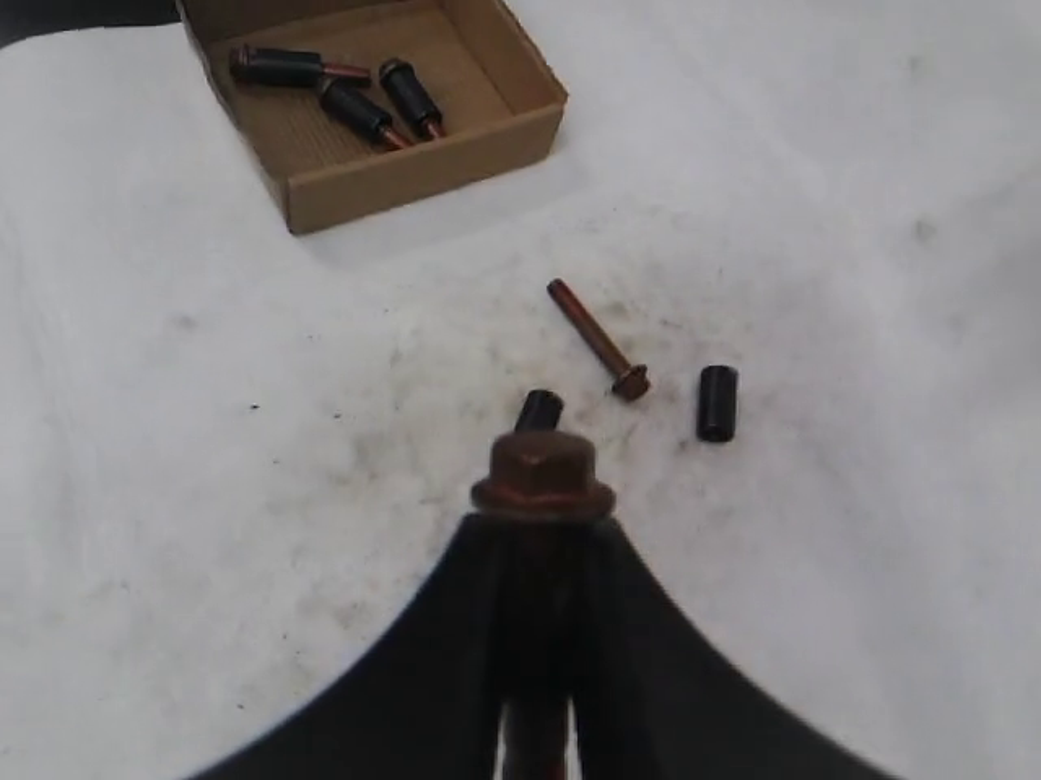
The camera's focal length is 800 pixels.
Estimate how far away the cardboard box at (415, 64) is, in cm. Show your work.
Real span ≈ 16.3 cm
Edges: (232, 120), (522, 32)
Apparent span = sqrt((522 - 232)^2 + (120 - 32)^2) = 303 px
Distance = focal length * real span / apparent span = 800 * 16.3 / 303 = 43.0 cm
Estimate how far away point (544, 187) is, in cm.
44.4
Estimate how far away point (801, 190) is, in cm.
47.3
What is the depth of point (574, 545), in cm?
10.6
